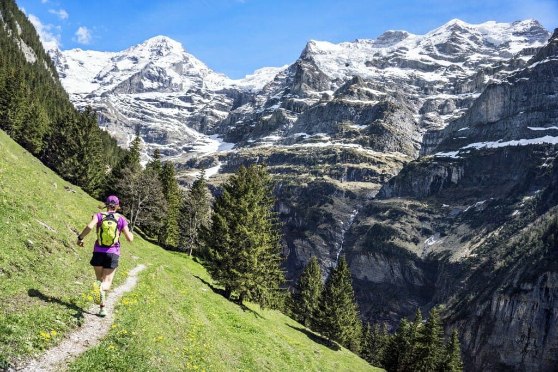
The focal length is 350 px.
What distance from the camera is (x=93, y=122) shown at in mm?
70312

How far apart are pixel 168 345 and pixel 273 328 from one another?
22.7m

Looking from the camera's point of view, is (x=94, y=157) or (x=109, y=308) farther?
(x=94, y=157)

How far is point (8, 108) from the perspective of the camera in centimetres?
6681

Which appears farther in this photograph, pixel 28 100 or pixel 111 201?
pixel 28 100

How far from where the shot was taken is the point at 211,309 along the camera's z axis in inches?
968

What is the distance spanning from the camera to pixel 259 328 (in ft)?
88.6

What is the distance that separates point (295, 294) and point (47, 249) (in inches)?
2615

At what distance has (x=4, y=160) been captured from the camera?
77.3 ft

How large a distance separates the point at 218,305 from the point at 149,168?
49367 millimetres

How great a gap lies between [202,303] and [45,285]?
1322 centimetres

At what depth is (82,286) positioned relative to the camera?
14203 mm

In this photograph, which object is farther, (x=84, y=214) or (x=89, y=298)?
(x=84, y=214)

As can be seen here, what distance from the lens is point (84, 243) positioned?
22953 millimetres

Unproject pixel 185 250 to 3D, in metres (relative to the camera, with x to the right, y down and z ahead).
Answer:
(-18.54, 12.76, 69.50)

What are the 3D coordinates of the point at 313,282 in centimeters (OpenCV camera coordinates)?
(740, 2108, 7612)

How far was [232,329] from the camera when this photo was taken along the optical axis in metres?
23.1

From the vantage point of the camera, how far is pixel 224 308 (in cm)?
2748

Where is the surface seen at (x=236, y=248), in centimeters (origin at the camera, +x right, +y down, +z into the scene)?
(-410, 608, 3397)

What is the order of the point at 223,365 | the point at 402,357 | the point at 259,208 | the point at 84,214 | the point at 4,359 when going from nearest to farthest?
the point at 4,359 < the point at 223,365 < the point at 84,214 < the point at 259,208 < the point at 402,357

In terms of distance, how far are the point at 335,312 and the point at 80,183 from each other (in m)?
49.8

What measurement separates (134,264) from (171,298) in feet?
28.1

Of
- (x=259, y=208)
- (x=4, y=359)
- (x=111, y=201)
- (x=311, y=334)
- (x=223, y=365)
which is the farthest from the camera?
(x=311, y=334)
